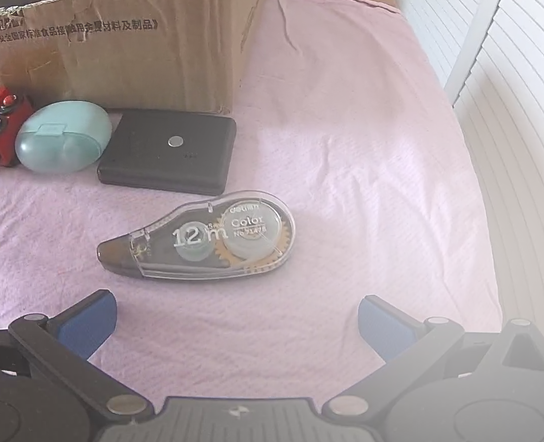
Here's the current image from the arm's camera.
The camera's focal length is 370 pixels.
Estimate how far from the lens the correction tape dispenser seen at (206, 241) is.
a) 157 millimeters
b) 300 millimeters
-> a)
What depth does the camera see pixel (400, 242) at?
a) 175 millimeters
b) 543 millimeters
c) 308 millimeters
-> a)
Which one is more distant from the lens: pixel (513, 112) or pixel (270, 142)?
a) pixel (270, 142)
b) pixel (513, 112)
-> b)
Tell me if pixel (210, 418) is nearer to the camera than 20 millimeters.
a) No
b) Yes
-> a)
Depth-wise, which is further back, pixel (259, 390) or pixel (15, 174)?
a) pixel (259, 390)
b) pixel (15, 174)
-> b)
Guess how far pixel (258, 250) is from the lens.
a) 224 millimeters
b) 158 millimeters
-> b)
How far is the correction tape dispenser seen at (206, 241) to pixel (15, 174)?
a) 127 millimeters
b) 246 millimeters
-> a)
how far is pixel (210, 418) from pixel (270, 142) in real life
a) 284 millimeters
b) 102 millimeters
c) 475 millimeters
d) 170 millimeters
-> d)
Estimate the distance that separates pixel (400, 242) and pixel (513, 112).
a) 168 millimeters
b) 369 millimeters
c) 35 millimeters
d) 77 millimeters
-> b)
